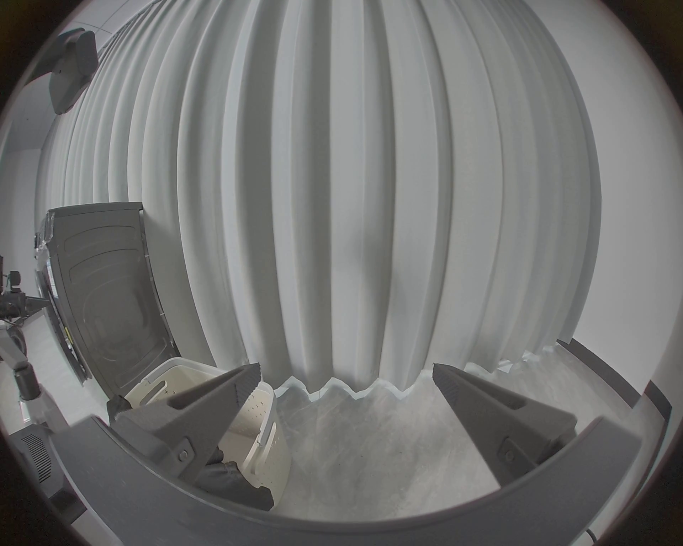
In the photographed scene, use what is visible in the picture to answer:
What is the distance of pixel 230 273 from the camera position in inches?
24.98

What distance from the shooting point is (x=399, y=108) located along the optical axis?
447 millimetres

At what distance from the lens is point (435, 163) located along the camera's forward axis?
444mm

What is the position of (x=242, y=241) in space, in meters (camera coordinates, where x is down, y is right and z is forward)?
(-0.093, -0.296, 0.507)

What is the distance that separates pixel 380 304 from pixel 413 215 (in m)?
0.30

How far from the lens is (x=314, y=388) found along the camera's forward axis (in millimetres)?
685

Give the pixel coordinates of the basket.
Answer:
[171, 374]

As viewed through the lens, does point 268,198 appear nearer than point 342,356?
Yes

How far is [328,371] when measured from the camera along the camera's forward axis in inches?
28.82

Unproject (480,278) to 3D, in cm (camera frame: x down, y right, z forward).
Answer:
(1.8, 48.6, 55.8)

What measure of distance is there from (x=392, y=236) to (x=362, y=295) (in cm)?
21.2

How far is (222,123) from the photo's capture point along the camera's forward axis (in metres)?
0.48

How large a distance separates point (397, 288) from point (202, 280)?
0.70 m

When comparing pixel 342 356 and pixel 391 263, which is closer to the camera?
pixel 391 263

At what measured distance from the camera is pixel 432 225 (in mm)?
500

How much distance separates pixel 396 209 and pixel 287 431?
86.2 cm

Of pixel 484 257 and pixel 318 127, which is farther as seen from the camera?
pixel 484 257

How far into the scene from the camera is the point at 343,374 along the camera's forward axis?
0.72m
